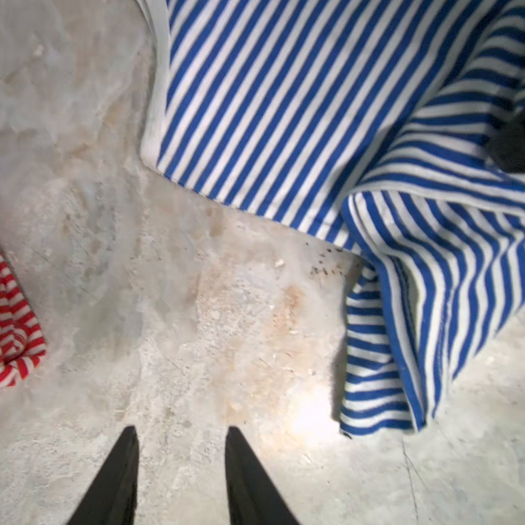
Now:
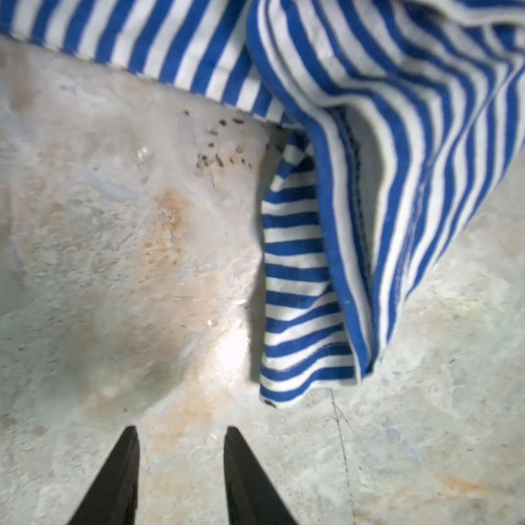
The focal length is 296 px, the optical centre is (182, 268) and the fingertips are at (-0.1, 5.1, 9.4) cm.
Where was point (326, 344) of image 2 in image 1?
[392, 401]
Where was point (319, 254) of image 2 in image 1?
[384, 335]
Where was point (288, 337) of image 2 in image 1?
[362, 388]
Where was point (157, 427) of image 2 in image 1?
[265, 441]
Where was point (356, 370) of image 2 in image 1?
[412, 420]
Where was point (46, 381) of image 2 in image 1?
[197, 391]
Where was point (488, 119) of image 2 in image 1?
[502, 266]
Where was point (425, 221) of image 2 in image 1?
[457, 323]
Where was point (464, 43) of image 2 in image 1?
[481, 221]
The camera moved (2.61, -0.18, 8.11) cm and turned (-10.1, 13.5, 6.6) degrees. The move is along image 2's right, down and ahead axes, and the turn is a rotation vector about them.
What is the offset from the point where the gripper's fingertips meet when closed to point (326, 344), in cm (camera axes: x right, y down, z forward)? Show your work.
Match in image 1: (392, 401)
Lens distortion: small, but non-square pixels can throw off triangulation
Depth: about 11.6 cm
Right of the camera: about 5.7 cm
Down from the camera: about 2.8 cm
From the fingertips = (right, down, depth) - fingertips = (5.7, 2.8, 11.6) - (-0.1, 5.1, 9.4) = (5.8, -2.3, 2.2) cm
Between the fingers? no
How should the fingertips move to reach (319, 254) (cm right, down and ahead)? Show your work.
Match in image 1: (384, 335)
Lens distortion: small, but non-square pixels can throw off triangulation
Depth: about 10.7 cm
Right of the camera = (x - centre x) * depth / focal length = (319 - 182) * 10.7 / 296 = 5.0 cm
Down from the camera = (y - centre y) * depth / focal length = (254 - 268) * 10.7 / 296 = -0.5 cm
From the fingertips = (right, down, depth) - fingertips = (5.0, -0.5, 10.7) - (-0.1, 5.1, 9.4) = (5.1, -5.6, 1.3) cm
Between the fingers? no
